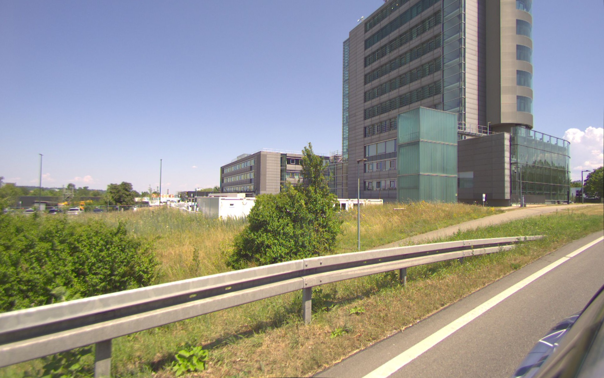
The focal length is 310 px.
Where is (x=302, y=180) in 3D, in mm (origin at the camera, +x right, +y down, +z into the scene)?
(268, -233, 17003)

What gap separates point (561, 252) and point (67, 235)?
1455 centimetres

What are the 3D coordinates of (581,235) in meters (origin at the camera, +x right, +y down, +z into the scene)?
(9.07, 1.54, 10.01)

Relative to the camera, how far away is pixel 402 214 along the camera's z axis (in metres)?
28.5

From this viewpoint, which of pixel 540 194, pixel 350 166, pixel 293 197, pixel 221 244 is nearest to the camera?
pixel 293 197

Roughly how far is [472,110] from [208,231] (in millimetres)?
40577

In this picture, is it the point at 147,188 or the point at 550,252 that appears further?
the point at 147,188

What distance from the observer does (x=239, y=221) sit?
25900mm

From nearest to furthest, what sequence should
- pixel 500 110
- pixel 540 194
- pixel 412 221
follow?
pixel 412 221, pixel 540 194, pixel 500 110

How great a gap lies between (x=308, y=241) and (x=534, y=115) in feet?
149

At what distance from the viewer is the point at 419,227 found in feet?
75.3

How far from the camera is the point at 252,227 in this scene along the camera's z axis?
15.2m

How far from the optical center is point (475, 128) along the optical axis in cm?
4488

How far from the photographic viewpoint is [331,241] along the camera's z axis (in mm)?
17040

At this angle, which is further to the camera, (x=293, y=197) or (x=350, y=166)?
(x=350, y=166)

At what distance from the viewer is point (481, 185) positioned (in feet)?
131

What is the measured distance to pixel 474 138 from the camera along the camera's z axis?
4100 centimetres

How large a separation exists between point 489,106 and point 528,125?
8830 millimetres

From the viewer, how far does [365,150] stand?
63772 millimetres

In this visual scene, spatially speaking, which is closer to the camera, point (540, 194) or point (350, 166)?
point (540, 194)

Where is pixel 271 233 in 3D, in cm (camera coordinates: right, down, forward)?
(-128, 225, 1510)

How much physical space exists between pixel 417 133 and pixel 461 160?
1371 cm

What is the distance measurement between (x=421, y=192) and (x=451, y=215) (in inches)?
228
